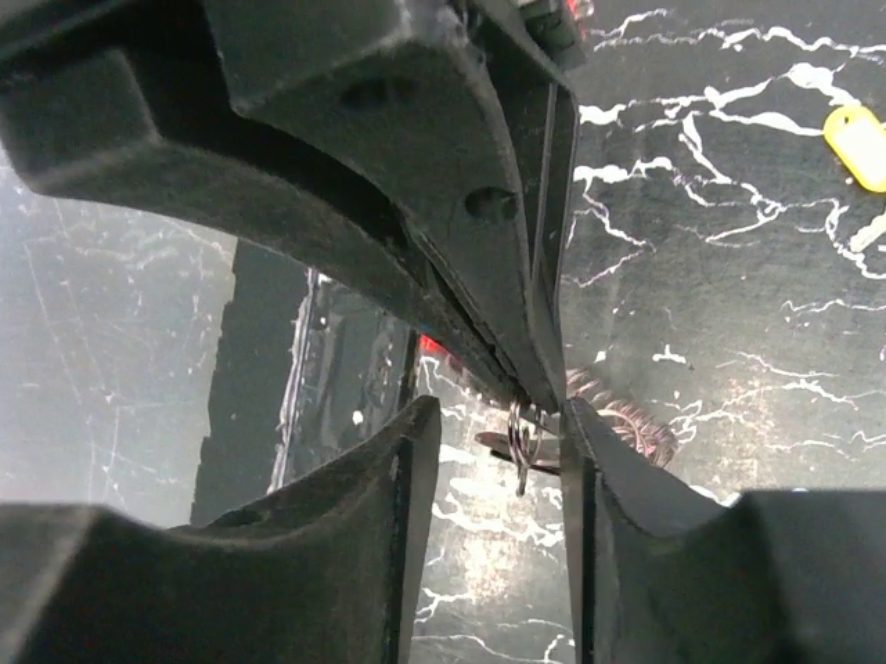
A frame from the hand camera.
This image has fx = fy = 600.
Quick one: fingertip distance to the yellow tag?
0.246 m
